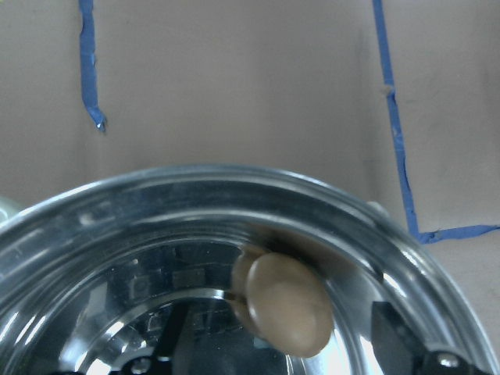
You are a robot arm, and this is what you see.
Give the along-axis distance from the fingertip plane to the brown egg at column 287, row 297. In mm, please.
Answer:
23
